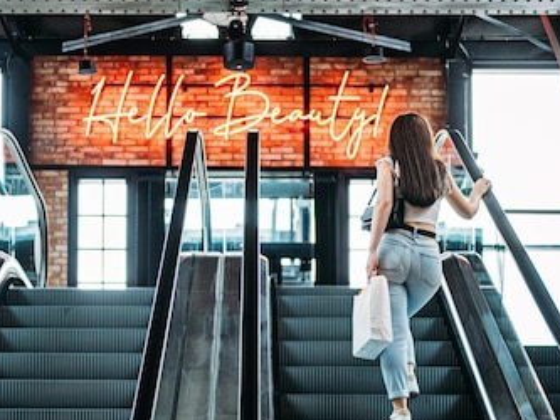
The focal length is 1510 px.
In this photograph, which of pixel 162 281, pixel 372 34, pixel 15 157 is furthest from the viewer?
pixel 372 34

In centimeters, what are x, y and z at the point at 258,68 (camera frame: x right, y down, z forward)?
(-27, -172, 1835)

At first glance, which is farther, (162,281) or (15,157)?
(15,157)

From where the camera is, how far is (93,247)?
18.2 meters

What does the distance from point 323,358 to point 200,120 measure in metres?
9.44

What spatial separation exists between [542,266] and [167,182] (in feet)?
24.0

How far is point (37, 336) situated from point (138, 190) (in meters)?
8.86

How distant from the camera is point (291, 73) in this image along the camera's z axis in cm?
1833

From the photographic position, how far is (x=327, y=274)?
18.0 metres

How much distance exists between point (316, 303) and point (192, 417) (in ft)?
7.38

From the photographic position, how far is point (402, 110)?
60.2 feet

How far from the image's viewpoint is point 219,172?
1799cm

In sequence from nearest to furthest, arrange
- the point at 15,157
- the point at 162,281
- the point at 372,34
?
the point at 162,281 → the point at 15,157 → the point at 372,34

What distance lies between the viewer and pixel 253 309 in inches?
279

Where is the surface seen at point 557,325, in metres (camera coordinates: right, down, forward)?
(1.39, 0.58, 7.61)

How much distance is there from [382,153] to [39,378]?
31.7 feet

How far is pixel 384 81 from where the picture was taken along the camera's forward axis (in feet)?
60.4

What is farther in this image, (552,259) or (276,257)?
(276,257)

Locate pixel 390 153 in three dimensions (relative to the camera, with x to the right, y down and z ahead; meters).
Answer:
(0.58, -0.29, 7.88)

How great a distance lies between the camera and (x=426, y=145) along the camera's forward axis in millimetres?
7831

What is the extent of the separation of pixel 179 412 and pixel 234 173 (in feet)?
33.9

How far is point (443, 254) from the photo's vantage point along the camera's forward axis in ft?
33.5

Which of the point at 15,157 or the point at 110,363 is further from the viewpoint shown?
the point at 15,157
